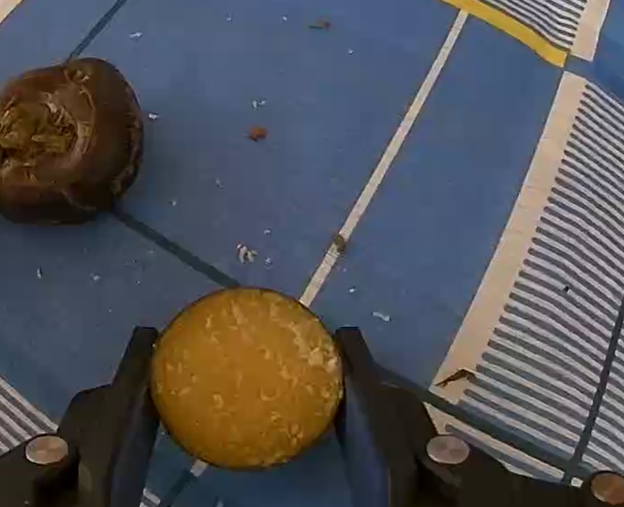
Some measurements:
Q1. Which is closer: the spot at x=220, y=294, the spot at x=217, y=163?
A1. spot at x=220, y=294

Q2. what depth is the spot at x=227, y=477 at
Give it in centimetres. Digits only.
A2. 11.8

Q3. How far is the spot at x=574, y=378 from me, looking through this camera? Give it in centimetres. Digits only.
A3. 12.7

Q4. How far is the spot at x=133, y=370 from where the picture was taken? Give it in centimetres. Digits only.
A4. 10.0

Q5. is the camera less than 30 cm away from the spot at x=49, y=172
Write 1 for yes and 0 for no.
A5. 1

